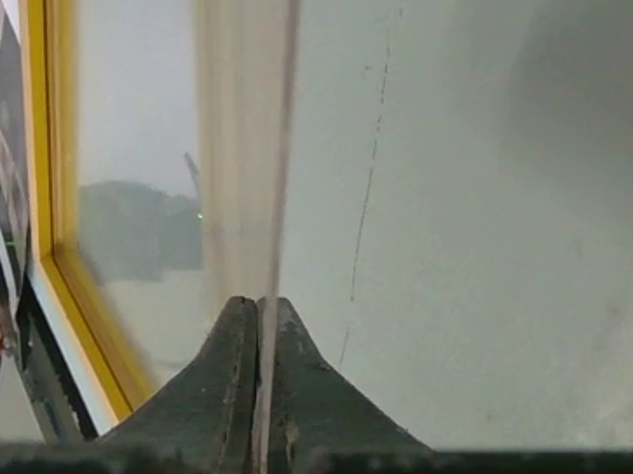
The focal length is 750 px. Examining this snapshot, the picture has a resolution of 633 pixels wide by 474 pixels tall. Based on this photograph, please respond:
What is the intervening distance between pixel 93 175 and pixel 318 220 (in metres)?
0.193

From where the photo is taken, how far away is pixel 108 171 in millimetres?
339

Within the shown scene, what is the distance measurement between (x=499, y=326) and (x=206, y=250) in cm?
13.6

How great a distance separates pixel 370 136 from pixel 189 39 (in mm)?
94

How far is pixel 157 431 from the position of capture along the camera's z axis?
8.0 cm

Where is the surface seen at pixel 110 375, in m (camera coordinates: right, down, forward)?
(-0.105, 0.070, 0.375)

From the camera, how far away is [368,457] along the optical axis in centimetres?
3.5

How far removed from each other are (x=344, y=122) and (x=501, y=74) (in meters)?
0.051

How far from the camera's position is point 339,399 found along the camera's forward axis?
3.64 inches

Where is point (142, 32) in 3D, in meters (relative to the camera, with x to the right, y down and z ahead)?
(-0.065, -0.076, 0.273)

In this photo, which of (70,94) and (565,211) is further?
(70,94)

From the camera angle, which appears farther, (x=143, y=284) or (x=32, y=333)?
(x=32, y=333)

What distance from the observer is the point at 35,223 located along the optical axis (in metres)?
0.415

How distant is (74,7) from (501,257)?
0.842 feet

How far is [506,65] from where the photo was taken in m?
0.139

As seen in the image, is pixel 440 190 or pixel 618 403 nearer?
pixel 618 403

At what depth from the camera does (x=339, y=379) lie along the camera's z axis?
0.100m

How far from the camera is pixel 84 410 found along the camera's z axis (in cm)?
50.1

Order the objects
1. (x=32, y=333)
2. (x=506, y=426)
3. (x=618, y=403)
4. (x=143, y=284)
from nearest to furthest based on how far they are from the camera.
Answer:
1. (x=618, y=403)
2. (x=506, y=426)
3. (x=143, y=284)
4. (x=32, y=333)

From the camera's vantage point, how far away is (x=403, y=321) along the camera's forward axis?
18.2 cm

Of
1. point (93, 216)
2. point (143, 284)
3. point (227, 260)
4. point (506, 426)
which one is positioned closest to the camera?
point (506, 426)

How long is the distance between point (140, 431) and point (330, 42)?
0.403 ft

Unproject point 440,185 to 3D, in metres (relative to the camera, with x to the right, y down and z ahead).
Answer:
(0.026, -0.011, 0.160)
